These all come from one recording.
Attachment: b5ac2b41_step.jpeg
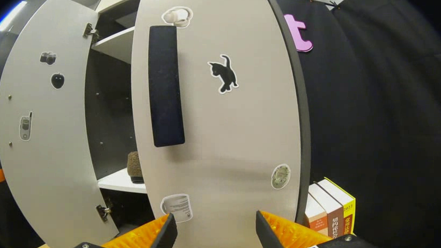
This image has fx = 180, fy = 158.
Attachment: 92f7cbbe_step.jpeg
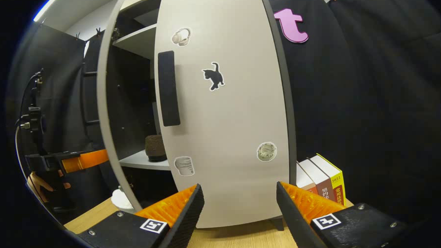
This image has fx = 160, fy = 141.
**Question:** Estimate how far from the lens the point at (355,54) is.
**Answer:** It's about 57.7 centimeters away.

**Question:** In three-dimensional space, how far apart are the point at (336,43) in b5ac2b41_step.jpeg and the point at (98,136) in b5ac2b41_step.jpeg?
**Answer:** I get 118.8 centimeters.

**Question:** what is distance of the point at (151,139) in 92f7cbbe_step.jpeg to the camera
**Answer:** I'd estimate 43.2 centimeters.

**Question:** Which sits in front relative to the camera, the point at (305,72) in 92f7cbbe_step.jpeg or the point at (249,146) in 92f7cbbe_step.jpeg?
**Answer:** The point at (249,146) in 92f7cbbe_step.jpeg is closer to the camera.

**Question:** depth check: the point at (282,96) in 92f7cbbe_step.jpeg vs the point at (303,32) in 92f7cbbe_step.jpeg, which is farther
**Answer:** That's the point at (303,32) in 92f7cbbe_step.jpeg.

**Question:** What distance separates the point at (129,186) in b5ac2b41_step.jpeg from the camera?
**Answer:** Estimated at 34.6 centimeters.

